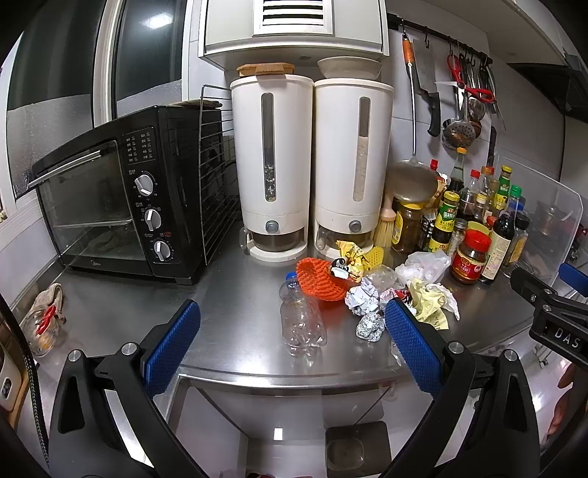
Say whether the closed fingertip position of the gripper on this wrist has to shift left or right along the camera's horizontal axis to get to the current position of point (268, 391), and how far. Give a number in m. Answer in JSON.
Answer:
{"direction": "left", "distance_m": 0.035}

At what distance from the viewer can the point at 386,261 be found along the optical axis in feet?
1.66

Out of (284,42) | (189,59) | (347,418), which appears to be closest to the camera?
(284,42)

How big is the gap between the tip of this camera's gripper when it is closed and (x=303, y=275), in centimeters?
22.4

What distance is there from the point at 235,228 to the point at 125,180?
1.230 feet

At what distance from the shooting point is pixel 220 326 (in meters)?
0.34

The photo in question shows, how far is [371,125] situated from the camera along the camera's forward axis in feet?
1.19

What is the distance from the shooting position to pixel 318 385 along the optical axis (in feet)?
0.84

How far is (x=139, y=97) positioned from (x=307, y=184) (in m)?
0.74

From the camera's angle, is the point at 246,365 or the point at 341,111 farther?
the point at 341,111

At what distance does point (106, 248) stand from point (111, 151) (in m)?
0.24

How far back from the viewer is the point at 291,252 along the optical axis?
1.716ft

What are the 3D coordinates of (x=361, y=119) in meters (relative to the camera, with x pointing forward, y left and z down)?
(0.357, -0.120, -0.211)

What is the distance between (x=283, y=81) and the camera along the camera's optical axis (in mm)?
321

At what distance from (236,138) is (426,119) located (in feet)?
1.69

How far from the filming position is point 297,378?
0.879ft

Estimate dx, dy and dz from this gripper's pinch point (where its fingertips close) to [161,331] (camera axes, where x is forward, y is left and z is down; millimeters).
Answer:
(-54, 55, 4)

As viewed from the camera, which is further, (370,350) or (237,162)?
(237,162)

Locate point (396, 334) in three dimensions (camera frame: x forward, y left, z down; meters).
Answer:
(0.094, -0.049, 0.047)

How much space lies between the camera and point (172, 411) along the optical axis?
203 millimetres

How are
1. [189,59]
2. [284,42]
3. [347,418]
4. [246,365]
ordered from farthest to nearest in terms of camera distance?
[189,59] > [347,418] > [284,42] > [246,365]

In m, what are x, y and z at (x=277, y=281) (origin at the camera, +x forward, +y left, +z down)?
(0.451, 0.035, 0.090)

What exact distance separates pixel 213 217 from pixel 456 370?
53.4 cm

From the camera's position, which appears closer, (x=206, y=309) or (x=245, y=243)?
(x=206, y=309)

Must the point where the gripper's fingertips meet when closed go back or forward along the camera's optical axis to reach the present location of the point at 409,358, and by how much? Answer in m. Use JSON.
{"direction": "back", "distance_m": 0.052}

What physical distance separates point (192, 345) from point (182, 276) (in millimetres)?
155

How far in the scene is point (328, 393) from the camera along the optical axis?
26.2 centimetres
